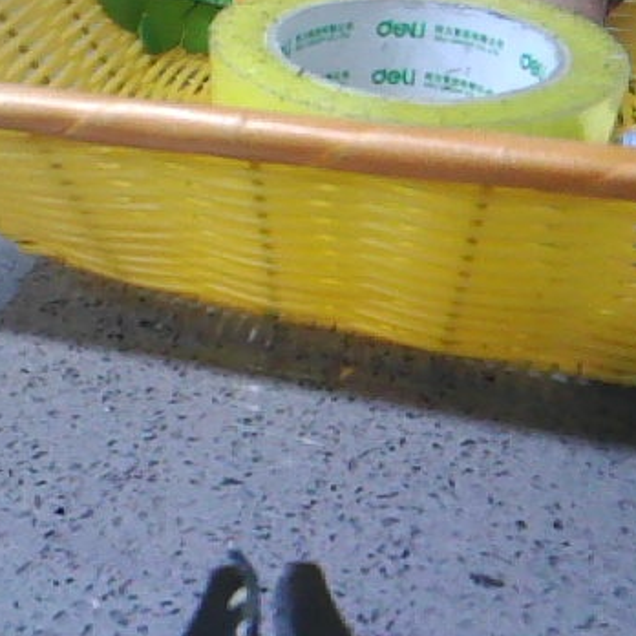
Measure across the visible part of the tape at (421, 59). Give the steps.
Physical span ≈ 11.0 cm
Edge pixels: (211, 33), (630, 69)
Apparent span = √((630 - 211)² + (69 - 33)²) = 421 px
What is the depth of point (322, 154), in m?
0.163
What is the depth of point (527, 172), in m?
0.155
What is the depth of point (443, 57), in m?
0.285
